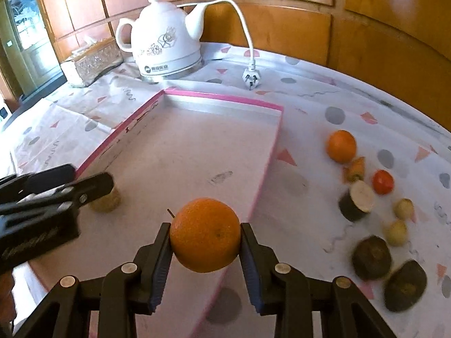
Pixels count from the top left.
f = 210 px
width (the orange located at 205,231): 3.6 cm
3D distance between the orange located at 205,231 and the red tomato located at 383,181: 21.7 cm
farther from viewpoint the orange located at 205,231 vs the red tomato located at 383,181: The red tomato
